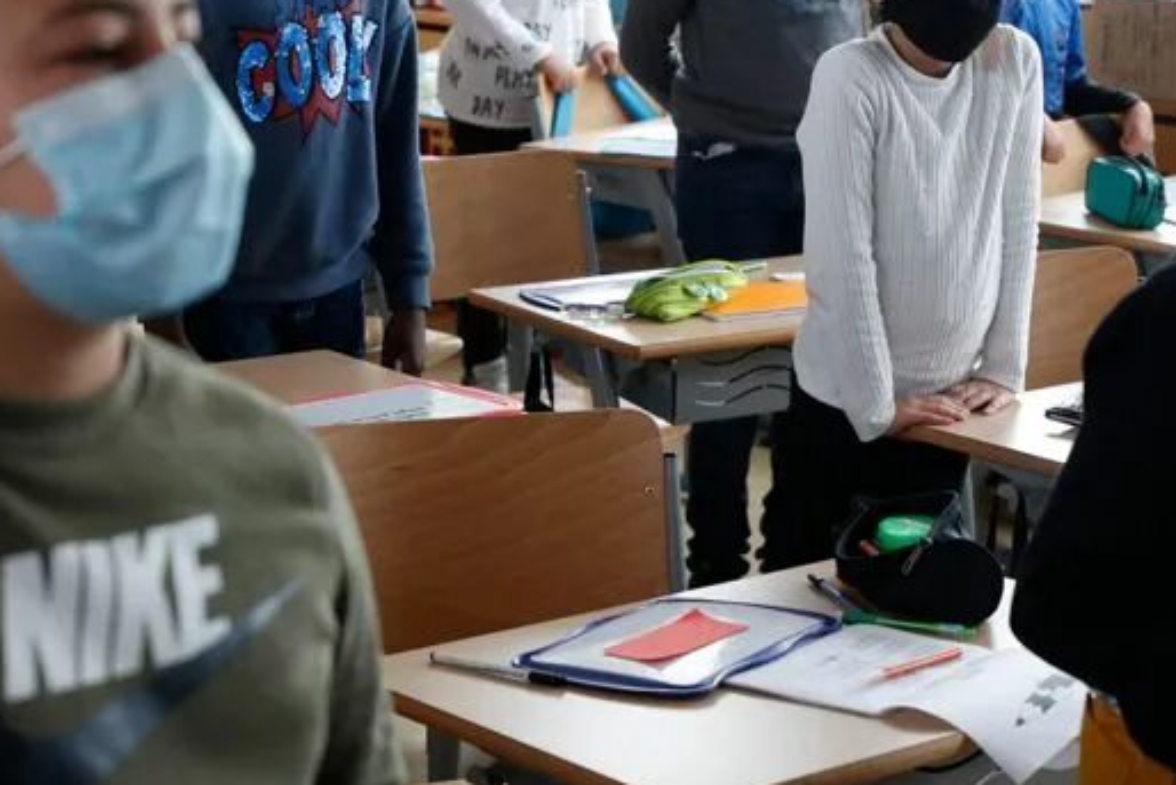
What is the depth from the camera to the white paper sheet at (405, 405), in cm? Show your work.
Opposite edges: (292, 413), (505, 397)
True span across the view ≈ 28.5 cm
Apparent span = sqrt((505 - 292)^2 + (413 - 397)^2) = 214 px
Focal length ≈ 2440 px
Distance = focal length * true span / apparent span = 2440 * 28.5 / 214 = 325.0 cm
